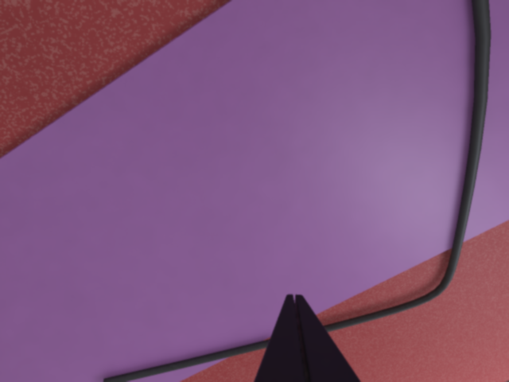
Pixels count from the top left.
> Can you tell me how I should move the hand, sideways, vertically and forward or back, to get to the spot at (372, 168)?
right 5.2cm; up 1.9cm; forward 8.3cm
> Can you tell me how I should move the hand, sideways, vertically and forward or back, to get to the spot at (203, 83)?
left 3.7cm; up 7.1cm; forward 5.2cm
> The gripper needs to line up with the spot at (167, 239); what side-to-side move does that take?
left 6.5cm
